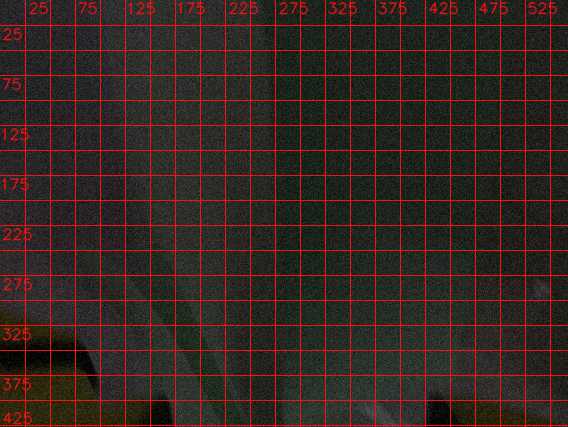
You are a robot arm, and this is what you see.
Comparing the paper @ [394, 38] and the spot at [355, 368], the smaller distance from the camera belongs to the paper @ [394, 38].
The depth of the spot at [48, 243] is 22 cm.
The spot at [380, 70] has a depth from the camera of 10 cm.
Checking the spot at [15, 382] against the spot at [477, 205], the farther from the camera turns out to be the spot at [15, 382].
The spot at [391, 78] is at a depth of 9 cm.
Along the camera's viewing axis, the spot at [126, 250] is 18 cm out.
